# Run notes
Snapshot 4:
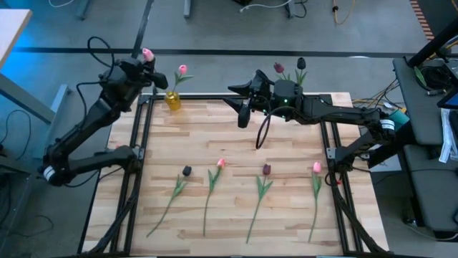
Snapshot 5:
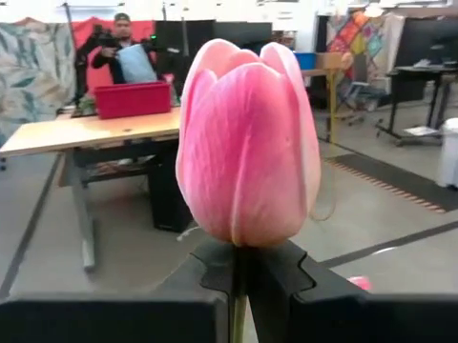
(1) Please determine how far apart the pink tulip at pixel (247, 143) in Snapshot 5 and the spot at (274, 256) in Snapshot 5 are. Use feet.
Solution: 0.1ft
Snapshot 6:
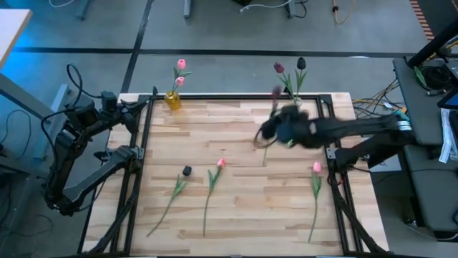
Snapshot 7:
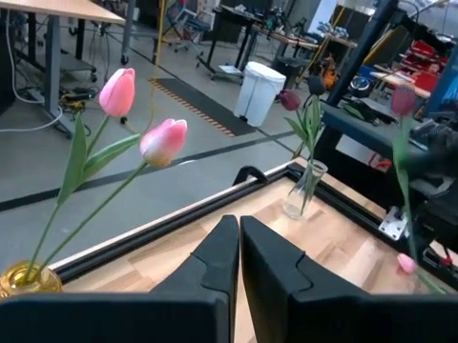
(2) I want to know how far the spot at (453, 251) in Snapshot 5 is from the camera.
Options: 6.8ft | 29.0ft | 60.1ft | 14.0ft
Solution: 6.8ft
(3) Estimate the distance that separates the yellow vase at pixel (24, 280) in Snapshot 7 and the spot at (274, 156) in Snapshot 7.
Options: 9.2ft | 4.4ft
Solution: 9.2ft
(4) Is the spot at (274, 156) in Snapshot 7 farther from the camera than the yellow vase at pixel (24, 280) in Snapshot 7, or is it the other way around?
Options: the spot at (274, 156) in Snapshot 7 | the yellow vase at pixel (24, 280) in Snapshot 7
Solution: the spot at (274, 156) in Snapshot 7
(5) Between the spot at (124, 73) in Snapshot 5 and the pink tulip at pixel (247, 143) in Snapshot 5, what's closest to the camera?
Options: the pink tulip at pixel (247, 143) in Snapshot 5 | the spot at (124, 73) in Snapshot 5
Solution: the pink tulip at pixel (247, 143) in Snapshot 5
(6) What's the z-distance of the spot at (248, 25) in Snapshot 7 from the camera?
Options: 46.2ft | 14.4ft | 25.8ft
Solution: 14.4ft
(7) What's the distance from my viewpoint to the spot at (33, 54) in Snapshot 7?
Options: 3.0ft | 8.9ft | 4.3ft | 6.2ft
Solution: 8.9ft
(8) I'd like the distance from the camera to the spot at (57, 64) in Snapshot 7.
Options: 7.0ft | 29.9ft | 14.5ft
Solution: 7.0ft
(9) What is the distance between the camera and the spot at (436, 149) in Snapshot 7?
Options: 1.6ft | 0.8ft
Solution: 1.6ft
